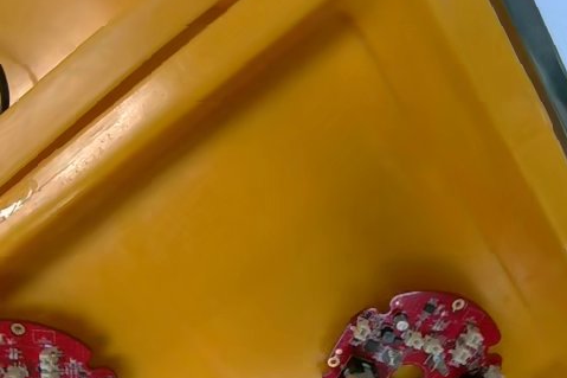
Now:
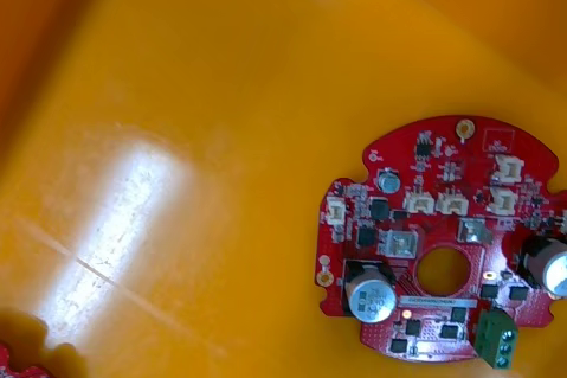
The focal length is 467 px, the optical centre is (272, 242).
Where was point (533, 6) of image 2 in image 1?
[528, 260]
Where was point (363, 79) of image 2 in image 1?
[407, 242]
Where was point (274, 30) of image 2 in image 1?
[364, 189]
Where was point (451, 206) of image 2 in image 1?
[431, 347]
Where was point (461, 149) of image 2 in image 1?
[450, 314]
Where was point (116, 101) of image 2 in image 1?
[233, 196]
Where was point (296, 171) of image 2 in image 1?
[340, 285]
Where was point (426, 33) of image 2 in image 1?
[457, 227]
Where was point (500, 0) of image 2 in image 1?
[511, 243]
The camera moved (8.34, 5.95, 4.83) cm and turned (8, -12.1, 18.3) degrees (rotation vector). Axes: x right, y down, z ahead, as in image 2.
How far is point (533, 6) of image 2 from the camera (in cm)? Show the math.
In image 1: (528, 260)
Lens distortion: small
With the camera's turn undone = (528, 260) rotated by (-8, 12.1, -18.3) degrees = (677, 221)
Disparity in y = 221 − 6 = 215 px
Pixels from centre = 221 − 242 = -21 px
Depth = (focal length × move down − pixels from centre × move ahead) / disparity = (467 × 5.95 − (-21) × 4.83) / 215 = (2778.65 − (-101.43)) / 215 = 2880.08 / 215 = 13.4 cm
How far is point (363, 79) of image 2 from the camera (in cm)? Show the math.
In image 1: (407, 242)
Lens distortion: small
With the camera's turn undone = (407, 242) rotated by (-8, 12.1, -18.3) degrees = (525, 246)
Disparity in y = 246 − 79 = 167 px
Pixels from centre = 246 − 242 = 4 px
Depth = (focal length × move down − pixels from centre × move ahead) / disparity = (467 × 5.95 − 4 × 4.83) / 167 = (2778.65 − 19.32) / 167 = 2759.33 / 167 = 16.5 cm
